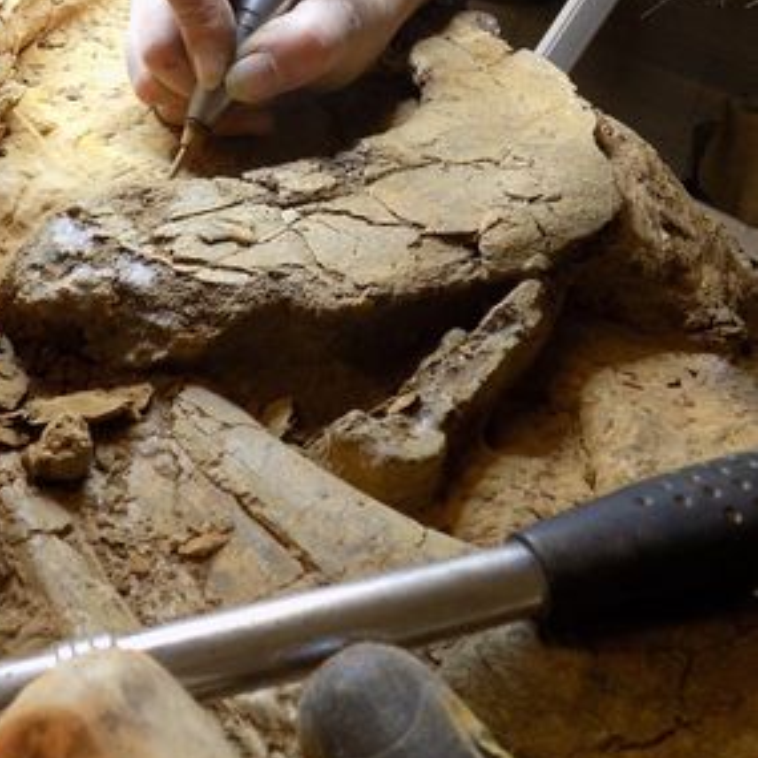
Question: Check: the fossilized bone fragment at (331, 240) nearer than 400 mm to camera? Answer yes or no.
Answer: no

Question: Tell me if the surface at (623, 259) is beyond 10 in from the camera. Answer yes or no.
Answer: yes

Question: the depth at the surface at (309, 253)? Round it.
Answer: ~61 cm

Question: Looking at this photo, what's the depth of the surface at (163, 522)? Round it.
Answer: ~54 cm

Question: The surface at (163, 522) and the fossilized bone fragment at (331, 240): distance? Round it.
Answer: ~13 cm

